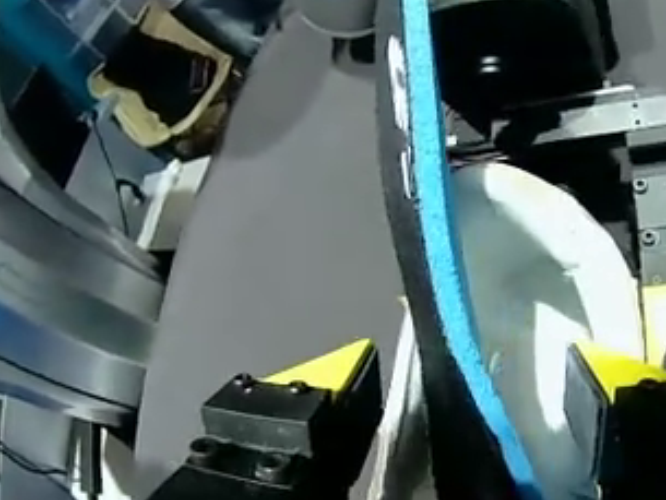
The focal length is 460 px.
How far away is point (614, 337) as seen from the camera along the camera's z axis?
4.58 inches

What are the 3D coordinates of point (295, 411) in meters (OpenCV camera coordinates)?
(-0.008, 0.031, 0.085)

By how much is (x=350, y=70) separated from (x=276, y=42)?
0.17 m

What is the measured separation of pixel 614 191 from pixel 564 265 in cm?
11.9

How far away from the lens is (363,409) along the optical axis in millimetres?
108

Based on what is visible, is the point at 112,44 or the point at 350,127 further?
the point at 112,44

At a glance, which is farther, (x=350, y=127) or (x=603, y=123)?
(x=350, y=127)

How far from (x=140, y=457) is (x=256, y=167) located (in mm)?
288

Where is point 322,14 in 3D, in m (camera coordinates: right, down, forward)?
(-0.017, -0.178, 0.327)

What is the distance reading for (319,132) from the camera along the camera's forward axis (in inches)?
14.82

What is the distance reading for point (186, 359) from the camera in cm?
36.9

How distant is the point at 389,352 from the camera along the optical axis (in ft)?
0.83

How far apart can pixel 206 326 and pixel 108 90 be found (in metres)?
1.88

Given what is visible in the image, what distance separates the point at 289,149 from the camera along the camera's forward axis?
0.39 m

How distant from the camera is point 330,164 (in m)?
0.35

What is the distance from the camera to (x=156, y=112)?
6.219ft

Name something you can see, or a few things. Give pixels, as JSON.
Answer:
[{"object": "insole", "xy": [446, 332]}]

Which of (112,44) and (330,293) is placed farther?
(112,44)
